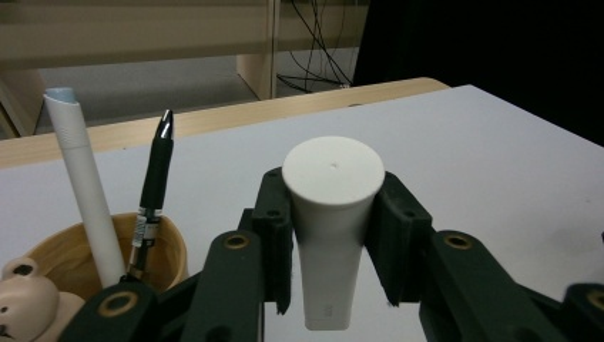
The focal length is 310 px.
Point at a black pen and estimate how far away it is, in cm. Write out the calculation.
Position in the image: (160, 156)
Opposite edges: (141, 194), (163, 198)
Apparent span = sqrt((163 - 141)^2 + (198 - 194)^2) = 22 px
Physical span ≈ 1.2 cm
Depth = focal length * physical span / apparent span = 310 * 1.2 / 22 = 16.9 cm
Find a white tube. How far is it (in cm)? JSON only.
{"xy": [61, 103], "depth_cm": 14.0}
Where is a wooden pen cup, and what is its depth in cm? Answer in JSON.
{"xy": [61, 254], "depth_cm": 16.1}
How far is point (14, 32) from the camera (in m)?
1.199
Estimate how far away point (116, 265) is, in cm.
16.2
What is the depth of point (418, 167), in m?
0.373
